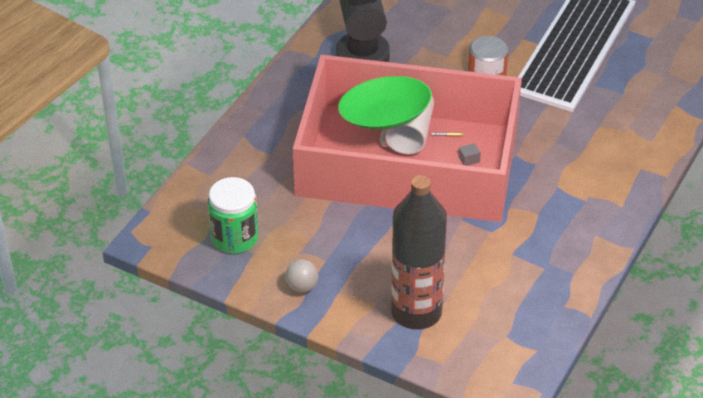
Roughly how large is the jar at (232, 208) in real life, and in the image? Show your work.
True size ≈ 13.2 cm
Opposite edges: (230, 177), (235, 252)
Size in the image = √((235 - 230)² + (252 - 177)²) = 75 px
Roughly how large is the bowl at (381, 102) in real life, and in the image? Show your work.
True size ≈ 16.6 cm
Opposite edges: (339, 102), (429, 102)
Size in the image = 429 - 339 = 90 px
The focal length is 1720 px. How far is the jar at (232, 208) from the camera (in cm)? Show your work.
Distance = focal length × true size / size in the image = 1720 × 13.2 / 75 = 302.7 cm
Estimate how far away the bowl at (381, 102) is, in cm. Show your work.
Distance = focal length × true size / size in the image = 1720 × 16.6 / 90 = 317.2 cm
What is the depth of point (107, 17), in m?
4.563
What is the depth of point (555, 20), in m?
3.468
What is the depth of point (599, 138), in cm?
324.6
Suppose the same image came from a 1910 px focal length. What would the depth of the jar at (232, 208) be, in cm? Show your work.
Distance = focal length × true size / size in the image = 1910 × 13.2 / 75 = 336.2 cm
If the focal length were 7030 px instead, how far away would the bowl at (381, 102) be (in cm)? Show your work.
Distance = focal length × true size / size in the image = 7030 × 16.6 / 90 = 1296.6 cm
